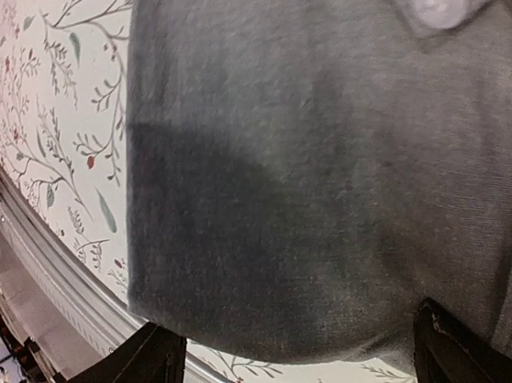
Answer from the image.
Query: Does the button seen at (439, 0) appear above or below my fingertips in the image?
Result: In the image, the button seen at (439, 0) is above the fingertips.
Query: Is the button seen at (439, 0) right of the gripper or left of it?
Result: From what I can see, right.
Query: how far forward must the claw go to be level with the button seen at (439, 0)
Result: 1.1 inches ahead.
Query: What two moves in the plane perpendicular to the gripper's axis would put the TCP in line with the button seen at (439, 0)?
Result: It's 1.6 inches right and 3.8 inches up.
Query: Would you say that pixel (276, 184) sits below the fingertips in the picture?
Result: No.
